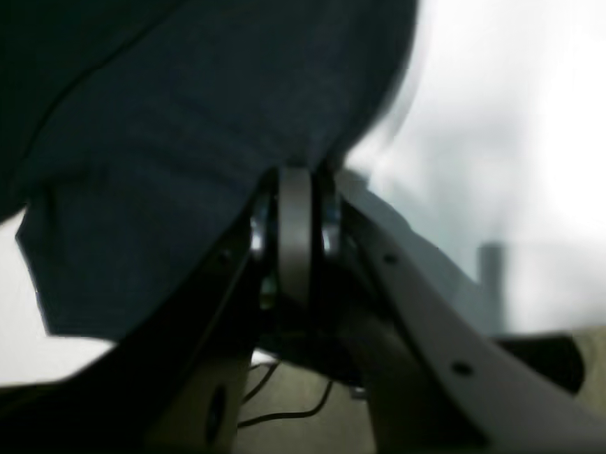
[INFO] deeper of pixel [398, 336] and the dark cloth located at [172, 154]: the dark cloth located at [172, 154]
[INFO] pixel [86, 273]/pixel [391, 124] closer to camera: pixel [391, 124]
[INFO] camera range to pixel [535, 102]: 11.2 centimetres
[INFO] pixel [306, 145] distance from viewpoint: 13.1 centimetres
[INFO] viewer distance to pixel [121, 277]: 17.4 centimetres
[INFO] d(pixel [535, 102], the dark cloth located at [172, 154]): 12.6 centimetres
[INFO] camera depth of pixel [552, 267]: 12.0 centimetres
